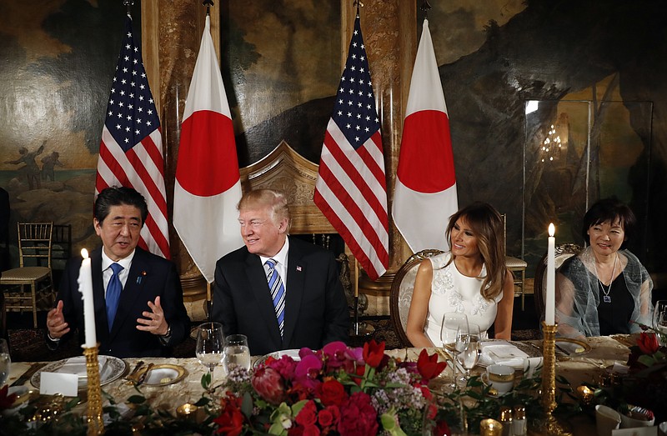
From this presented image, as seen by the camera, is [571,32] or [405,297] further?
[571,32]

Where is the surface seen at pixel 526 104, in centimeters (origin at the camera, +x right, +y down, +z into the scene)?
(264, -155, 694)

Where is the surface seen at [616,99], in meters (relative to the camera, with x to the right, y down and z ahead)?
(3.98, -1.66, 7.13)

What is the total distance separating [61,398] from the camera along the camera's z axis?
1.73m

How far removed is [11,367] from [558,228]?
682 cm

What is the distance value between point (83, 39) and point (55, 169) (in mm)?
1620

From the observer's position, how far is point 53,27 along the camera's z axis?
240 inches

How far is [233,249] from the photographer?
189 inches

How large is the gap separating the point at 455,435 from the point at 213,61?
409cm

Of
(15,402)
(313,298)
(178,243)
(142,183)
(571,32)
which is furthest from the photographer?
(571,32)

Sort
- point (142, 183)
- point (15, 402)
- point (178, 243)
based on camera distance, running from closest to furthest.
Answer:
1. point (15, 402)
2. point (142, 183)
3. point (178, 243)

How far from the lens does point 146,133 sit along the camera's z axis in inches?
175

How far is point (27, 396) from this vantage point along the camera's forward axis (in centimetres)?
174

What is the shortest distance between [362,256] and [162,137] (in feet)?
8.03

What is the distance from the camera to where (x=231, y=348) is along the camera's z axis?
1689 millimetres

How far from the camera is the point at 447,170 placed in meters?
4.68

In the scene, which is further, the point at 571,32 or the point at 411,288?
the point at 571,32

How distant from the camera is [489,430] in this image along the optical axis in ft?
4.74

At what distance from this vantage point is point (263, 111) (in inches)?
253

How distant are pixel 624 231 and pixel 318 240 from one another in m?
4.14

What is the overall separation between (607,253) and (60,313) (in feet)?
9.82

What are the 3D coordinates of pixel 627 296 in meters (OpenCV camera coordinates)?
(1.76, 0.47, 3.04)

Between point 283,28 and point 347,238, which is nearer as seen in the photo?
point 347,238
